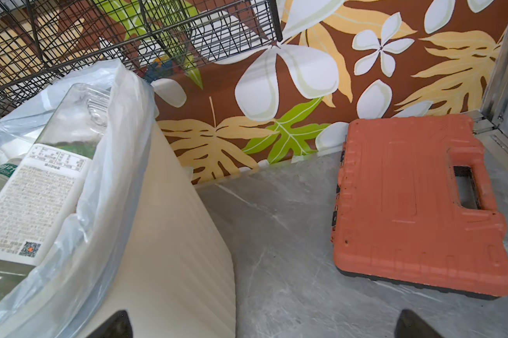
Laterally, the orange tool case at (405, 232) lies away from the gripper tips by 18.1 cm to the right.
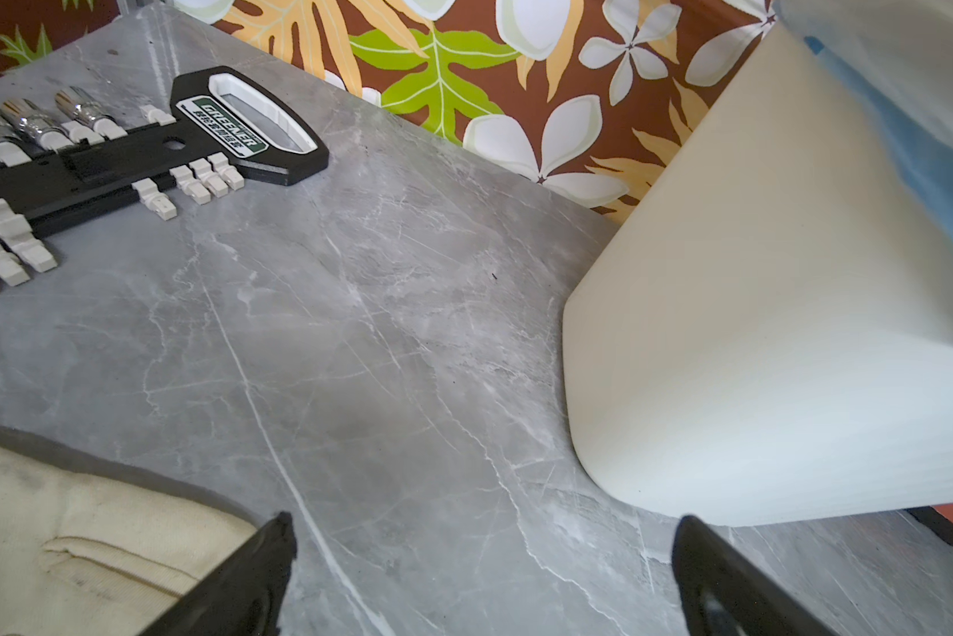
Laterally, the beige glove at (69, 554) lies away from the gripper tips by 17.6 cm to the left.
